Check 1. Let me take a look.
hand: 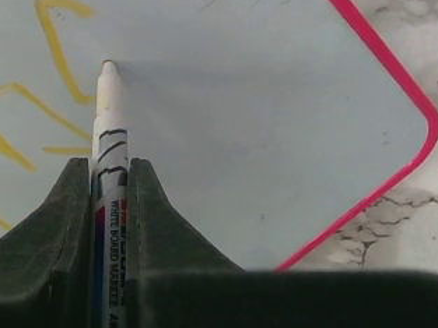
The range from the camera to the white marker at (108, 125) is 15.3 centimeters.
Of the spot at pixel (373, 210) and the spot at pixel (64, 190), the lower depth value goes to the spot at pixel (64, 190).
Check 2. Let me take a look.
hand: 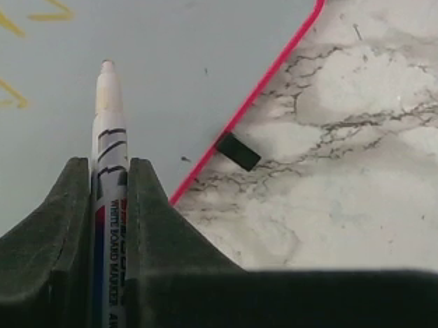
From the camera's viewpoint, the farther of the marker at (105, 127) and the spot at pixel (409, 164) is the spot at pixel (409, 164).
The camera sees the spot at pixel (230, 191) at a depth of 38.3 centimeters.
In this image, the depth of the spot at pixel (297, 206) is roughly 37.3 centimeters.
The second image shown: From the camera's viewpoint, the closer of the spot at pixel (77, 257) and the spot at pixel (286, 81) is the spot at pixel (77, 257).
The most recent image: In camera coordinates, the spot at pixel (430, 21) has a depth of 34.8 centimeters.
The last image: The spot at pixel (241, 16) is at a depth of 32.5 centimeters.
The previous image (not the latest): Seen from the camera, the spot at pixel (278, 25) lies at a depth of 19.1 centimeters.
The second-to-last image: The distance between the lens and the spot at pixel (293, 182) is 24.9 centimeters.
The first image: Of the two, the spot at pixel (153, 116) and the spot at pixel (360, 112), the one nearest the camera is the spot at pixel (153, 116).
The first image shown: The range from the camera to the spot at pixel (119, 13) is 16.6 centimeters.
